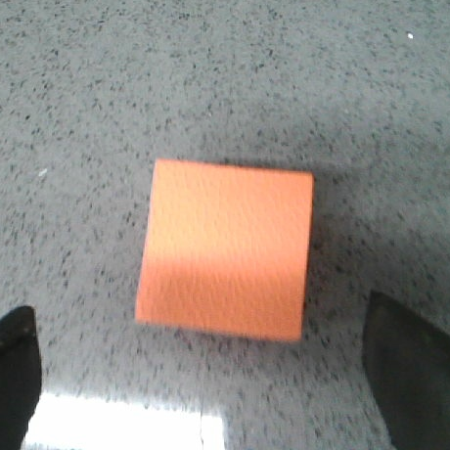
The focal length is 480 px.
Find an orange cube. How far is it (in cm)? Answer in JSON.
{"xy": [227, 249], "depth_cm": 17.9}
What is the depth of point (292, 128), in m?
0.247
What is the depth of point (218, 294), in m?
0.175
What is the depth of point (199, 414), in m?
0.222
